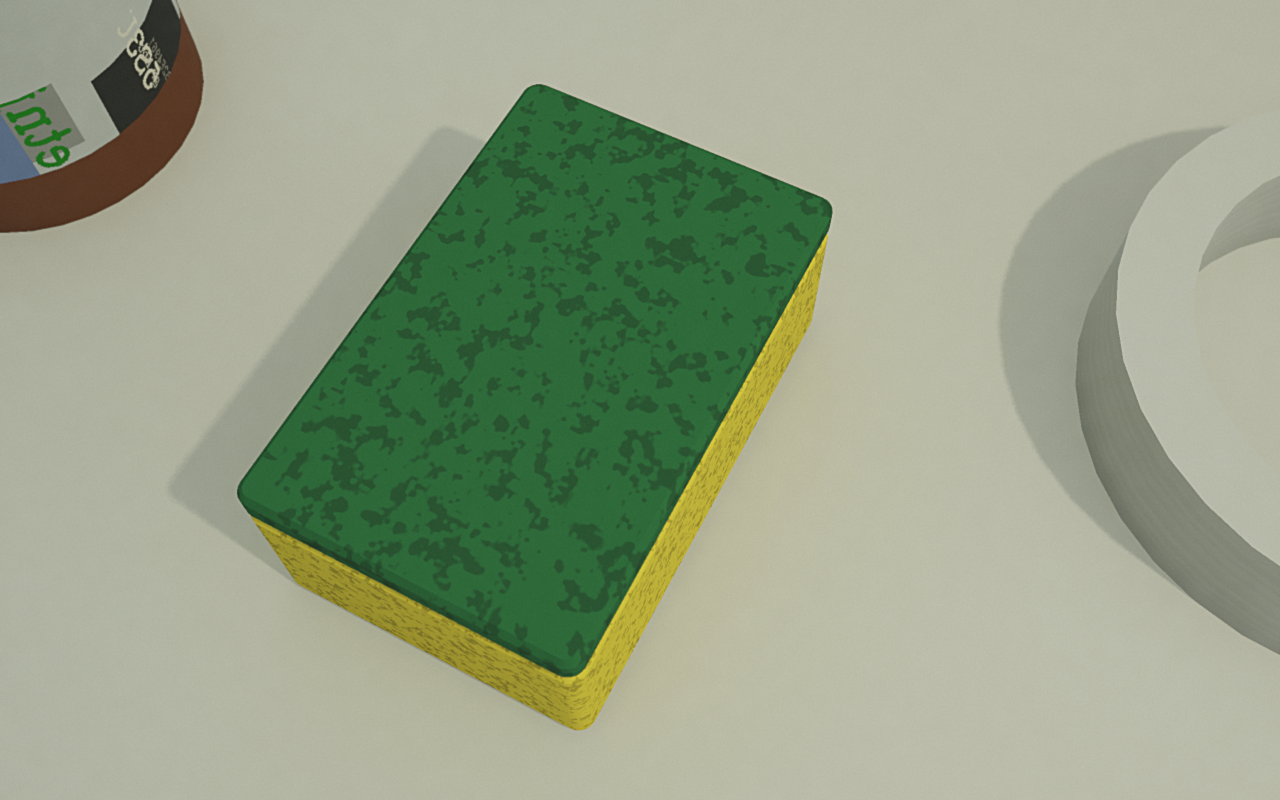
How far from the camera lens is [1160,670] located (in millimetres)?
214

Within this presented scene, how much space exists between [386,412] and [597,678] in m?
0.050

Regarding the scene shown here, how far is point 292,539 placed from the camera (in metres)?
0.196

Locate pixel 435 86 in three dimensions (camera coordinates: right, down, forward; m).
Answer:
(-0.042, -0.064, 0.272)

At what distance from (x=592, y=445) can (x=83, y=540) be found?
95 mm

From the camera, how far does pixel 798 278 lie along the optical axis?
209 millimetres

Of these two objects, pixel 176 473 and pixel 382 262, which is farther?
pixel 382 262

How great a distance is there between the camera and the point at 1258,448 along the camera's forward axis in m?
0.232

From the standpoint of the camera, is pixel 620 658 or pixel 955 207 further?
pixel 955 207

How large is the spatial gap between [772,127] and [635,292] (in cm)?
7.6

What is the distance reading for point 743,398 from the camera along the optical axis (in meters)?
0.209

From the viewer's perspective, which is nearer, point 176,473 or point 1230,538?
point 1230,538

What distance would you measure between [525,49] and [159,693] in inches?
5.71

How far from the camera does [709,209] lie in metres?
0.213

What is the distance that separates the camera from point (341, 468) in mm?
192

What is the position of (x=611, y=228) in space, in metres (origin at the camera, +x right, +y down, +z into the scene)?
(-0.005, -0.027, 0.211)

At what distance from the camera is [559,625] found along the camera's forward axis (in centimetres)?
18.1
